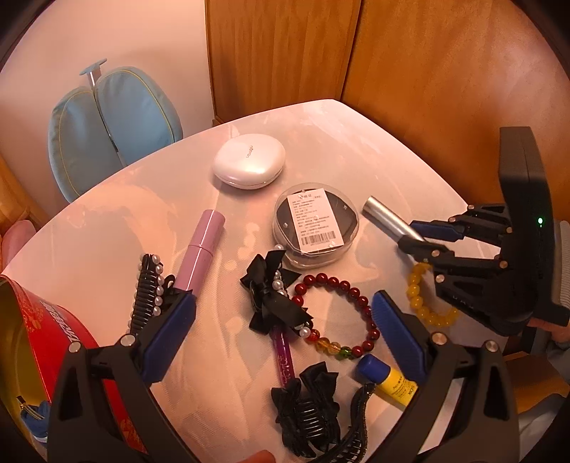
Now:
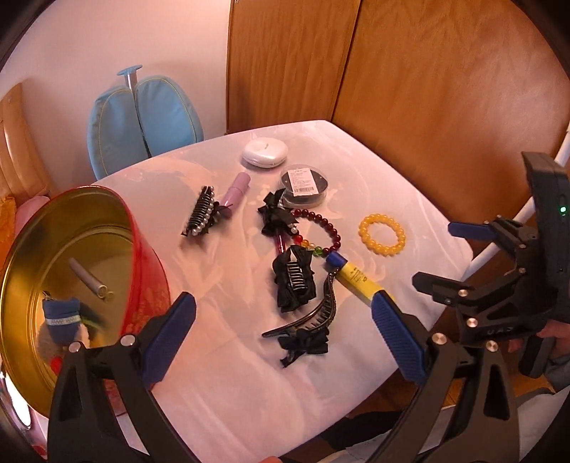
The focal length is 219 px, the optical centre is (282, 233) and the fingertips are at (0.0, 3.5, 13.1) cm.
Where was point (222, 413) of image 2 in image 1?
out of view
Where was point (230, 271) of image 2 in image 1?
[208, 397]
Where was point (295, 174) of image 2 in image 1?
[301, 204]
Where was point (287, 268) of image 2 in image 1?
[296, 408]
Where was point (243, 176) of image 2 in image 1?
[211, 222]
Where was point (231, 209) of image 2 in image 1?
[194, 294]
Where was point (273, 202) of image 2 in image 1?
[264, 279]
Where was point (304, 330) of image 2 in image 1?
out of view
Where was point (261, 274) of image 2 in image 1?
[256, 400]
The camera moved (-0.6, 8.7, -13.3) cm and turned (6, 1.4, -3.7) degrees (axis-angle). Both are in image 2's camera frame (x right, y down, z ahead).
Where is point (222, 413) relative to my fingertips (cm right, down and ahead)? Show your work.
In image 1: out of view, so can't triangulate
Depth: about 14.5 cm
Right of the camera: about -5.6 cm
Down from the camera: about 16.6 cm
From the fingertips = (right, down, depth) - fingertips = (-5.6, 16.6, 14.5) - (0.0, 3.5, 13.1) = (-5.6, 13.1, 1.4) cm
Between the fingers? no
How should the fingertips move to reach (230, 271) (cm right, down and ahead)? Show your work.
In image 1: (208, 397)
Lens distortion: too large to triangulate
Depth: about 24.0 cm
Right of the camera: about -6.0 cm
Down from the camera: about 4.3 cm
From the fingertips = (right, down, depth) - fingertips = (-6.0, 4.3, 24.0) - (0.0, 3.5, 13.1) = (-6.0, 0.8, 10.9) cm
Between the fingers? no
